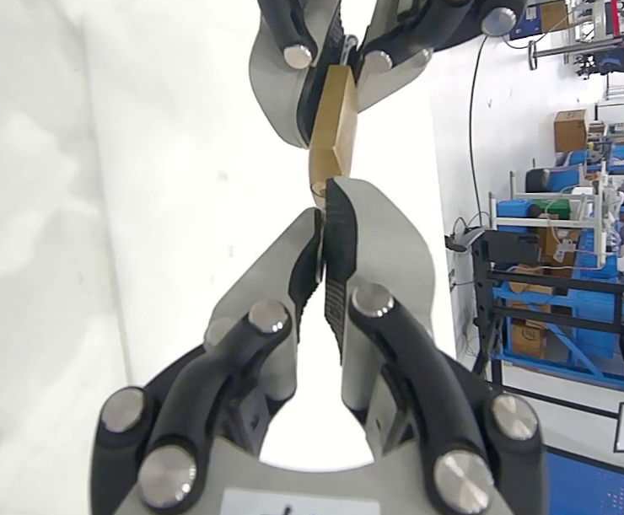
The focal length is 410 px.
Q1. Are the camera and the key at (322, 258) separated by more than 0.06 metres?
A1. yes

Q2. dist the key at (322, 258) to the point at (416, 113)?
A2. around 0.36 metres

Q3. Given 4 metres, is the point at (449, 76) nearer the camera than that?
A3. yes

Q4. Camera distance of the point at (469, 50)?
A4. around 2.50 metres

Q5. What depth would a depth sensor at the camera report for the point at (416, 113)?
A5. around 0.43 metres

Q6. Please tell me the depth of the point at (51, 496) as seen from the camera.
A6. around 0.20 metres

